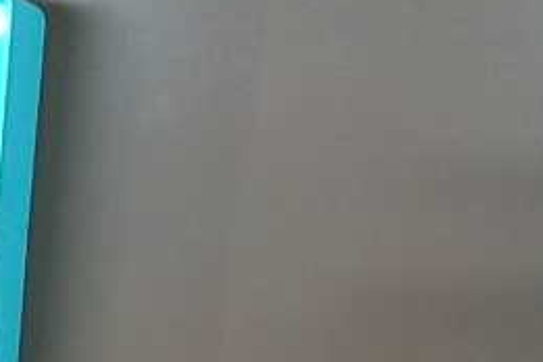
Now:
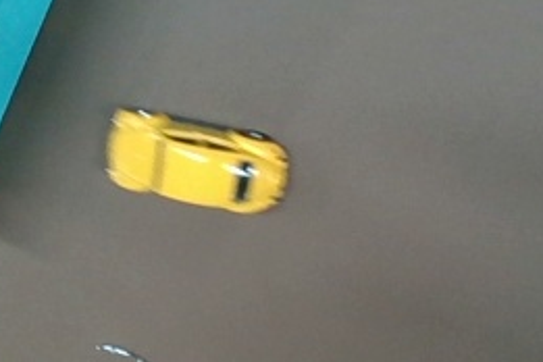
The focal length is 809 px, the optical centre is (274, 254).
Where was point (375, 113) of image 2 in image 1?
[289, 220]
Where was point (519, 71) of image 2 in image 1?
[375, 150]
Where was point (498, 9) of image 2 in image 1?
[341, 115]
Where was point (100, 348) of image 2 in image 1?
out of view
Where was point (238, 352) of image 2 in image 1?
out of view
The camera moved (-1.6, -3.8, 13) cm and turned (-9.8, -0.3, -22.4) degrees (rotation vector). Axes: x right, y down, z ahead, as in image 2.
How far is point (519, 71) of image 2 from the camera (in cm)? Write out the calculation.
Same point in image 1: (375, 150)
Lens distortion: small
Corrected for the turn = (375, 150) rotated by (9.8, 0.3, 22.4) degrees = (443, 58)
Disparity in x = 443 − 519 = -76 px
Pixels from centre = 443 − 274 = 169 px
Depth = (focal length × move right − pixels from centre × move ahead) ÷ disparity = (809 × (-1.6) − 169 × 13) ÷ (-76) = (-1294.4 − 2197) ÷ (-76) = -3491.4 ÷ (-76) = 45.9 cm
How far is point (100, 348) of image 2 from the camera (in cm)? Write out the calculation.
Same point in image 1: out of view, so can't triangulate
Estimated depth ≈ 55.6 cm
